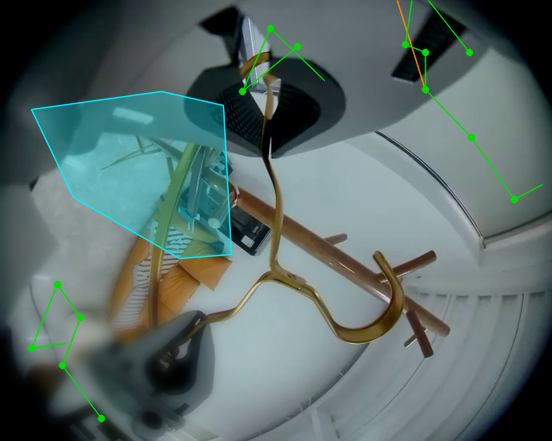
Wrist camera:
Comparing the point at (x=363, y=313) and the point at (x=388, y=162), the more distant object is the point at (x=363, y=313).
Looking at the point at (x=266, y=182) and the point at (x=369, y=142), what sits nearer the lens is the point at (x=369, y=142).
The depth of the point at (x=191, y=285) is 120.4 cm.
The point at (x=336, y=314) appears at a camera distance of 118.3 cm.
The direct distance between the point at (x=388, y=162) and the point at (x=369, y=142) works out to 14.2 cm.
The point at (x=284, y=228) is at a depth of 20.1 cm.
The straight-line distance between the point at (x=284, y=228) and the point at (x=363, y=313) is 176.3 cm.
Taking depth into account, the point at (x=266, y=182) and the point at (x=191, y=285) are 144.5 cm apart.
